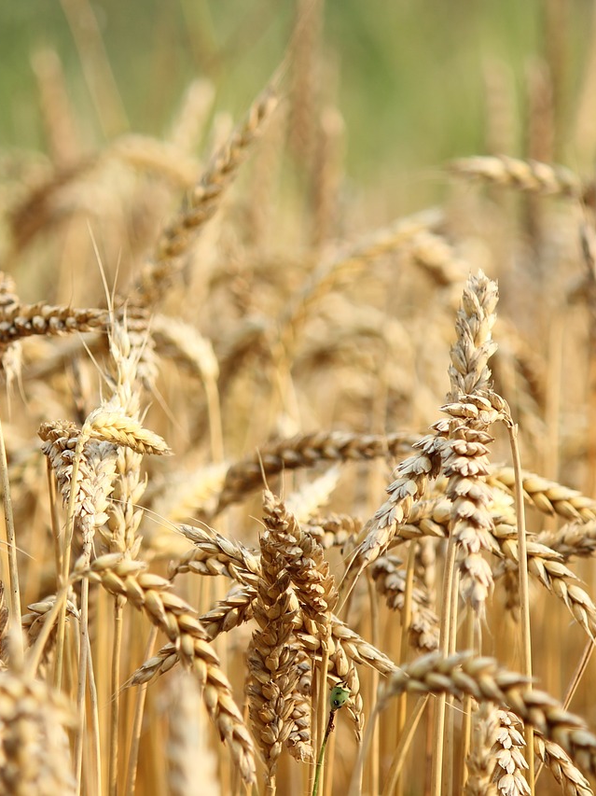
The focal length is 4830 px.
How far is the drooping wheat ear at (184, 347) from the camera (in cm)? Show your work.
Opposite edges: (153, 317), (220, 372)
Physical span ≈ 2.8 cm
Span in pixels = √((220 - 153)² + (372 - 317)²) = 87 px
Depth = focal length · physical span / span in pixels = 4830 · 2.8 / 87 = 155.4 cm
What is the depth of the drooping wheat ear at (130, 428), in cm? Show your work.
Opposite edges: (80, 434), (170, 449)
Physical span ≈ 2.7 cm
Span in pixels = √((170 - 80)² + (449 - 434)²) = 91 px
Depth = focal length · physical span / span in pixels = 4830 · 2.7 / 91 = 143.3 cm
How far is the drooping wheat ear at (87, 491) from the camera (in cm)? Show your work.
Opposite edges: (45, 422), (90, 557)
Physical span ≈ 4.3 cm
Span in pixels = √((90 - 45)² + (557 - 422)²) = 142 px
Depth = focal length · physical span / span in pixels = 4830 · 4.3 / 142 = 146.3 cm
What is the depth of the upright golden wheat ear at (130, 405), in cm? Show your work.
Opposite edges: (132, 330), (121, 553)
Physical span ≈ 6.8 cm
Span in pixels = √((132 - 121)² + (553 - 330)²) = 223 px
Depth = focal length · physical span / span in pixels = 4830 · 6.8 / 223 = 147.3 cm
